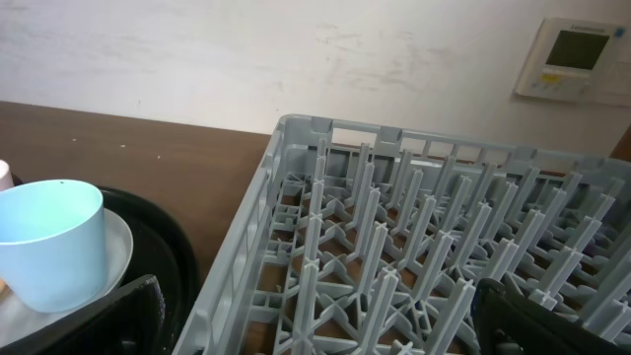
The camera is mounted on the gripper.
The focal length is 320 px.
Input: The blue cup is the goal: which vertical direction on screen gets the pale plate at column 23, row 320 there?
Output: up
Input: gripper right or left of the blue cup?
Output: right
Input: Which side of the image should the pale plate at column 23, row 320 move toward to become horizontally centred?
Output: right
